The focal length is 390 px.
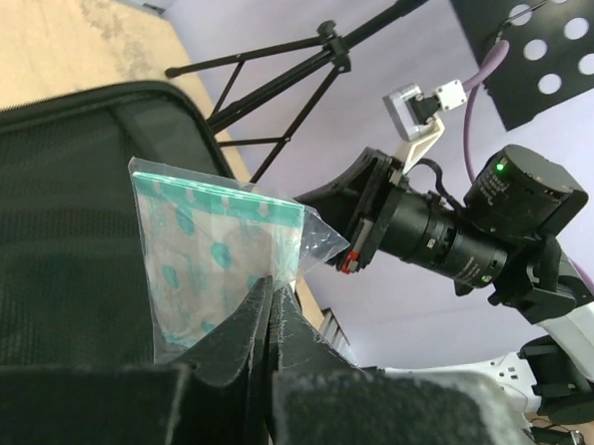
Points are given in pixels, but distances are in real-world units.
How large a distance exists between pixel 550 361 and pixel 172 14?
0.899 m

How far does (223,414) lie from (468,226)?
1.017 ft

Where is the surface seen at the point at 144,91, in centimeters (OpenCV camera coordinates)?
(-11.7, -10.0, 29.5)

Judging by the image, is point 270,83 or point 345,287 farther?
point 345,287

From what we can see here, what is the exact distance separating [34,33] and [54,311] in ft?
1.254

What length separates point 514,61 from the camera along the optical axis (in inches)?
17.57

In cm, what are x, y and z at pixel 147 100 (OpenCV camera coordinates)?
(-11.6, -9.5, 29.9)

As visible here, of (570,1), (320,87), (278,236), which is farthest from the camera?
(320,87)

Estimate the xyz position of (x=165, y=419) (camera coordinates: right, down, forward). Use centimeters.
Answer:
(-1.1, 1.7, 3.3)

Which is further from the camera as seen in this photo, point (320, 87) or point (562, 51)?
point (320, 87)

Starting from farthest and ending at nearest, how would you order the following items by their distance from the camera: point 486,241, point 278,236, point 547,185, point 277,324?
1. point 486,241
2. point 547,185
3. point 278,236
4. point 277,324

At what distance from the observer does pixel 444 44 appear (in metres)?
0.672

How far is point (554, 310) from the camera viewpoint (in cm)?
32.8

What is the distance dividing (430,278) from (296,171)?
1.160 ft

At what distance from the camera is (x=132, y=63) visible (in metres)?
0.616

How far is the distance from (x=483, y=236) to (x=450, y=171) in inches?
17.27

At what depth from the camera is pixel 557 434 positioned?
627 millimetres

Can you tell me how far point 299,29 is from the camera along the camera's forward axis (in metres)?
0.737

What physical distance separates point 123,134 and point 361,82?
0.529 m

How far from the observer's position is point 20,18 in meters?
0.459

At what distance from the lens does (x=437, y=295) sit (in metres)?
0.799

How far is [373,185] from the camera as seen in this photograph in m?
0.307

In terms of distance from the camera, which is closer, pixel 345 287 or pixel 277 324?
pixel 277 324
